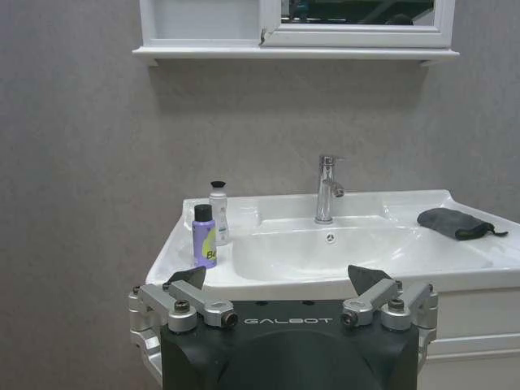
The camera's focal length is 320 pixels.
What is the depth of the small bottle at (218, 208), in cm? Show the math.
Physical span ≈ 14.6 cm
Edges: (217, 181), (220, 244)
Apparent span = √((220 − 217)² + (244 − 181)²) = 63 px
Depth = focal length × physical span ÷ apparent span = 320 × 14.6 ÷ 63 = 74.2 cm
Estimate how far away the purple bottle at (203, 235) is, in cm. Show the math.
Physical span ≈ 4.3 cm
Edges: (192, 236), (215, 235)
Apparent span = √((215 − 192)² + (236 − 235)²) = 23 px
Depth = focal length × physical span ÷ apparent span = 320 × 4.3 ÷ 23 = 59.8 cm
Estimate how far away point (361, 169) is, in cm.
96.4
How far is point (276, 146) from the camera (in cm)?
92.5
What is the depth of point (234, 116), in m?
0.895
